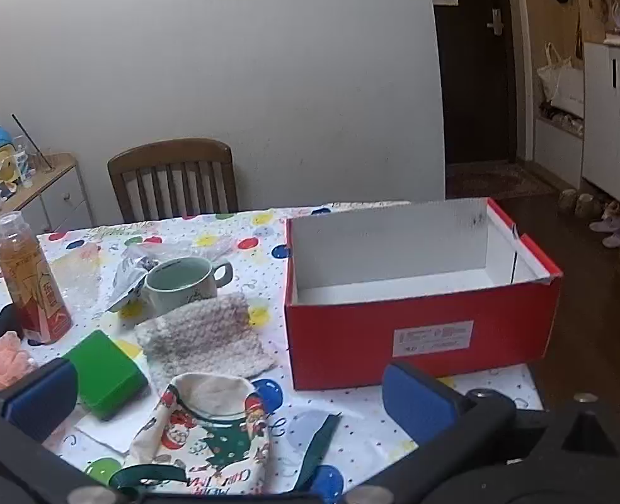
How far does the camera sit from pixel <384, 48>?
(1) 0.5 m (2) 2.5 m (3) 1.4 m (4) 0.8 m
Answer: 3
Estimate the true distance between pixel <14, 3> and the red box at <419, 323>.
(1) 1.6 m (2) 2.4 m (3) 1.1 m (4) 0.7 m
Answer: 1
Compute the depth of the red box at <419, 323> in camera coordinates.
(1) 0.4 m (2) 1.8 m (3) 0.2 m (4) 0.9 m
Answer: 1
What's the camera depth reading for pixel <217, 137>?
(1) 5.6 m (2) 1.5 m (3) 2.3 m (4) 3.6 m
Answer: 2
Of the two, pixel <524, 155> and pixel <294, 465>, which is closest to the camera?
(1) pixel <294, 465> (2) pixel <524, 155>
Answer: 1
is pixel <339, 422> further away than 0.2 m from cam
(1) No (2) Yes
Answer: 2
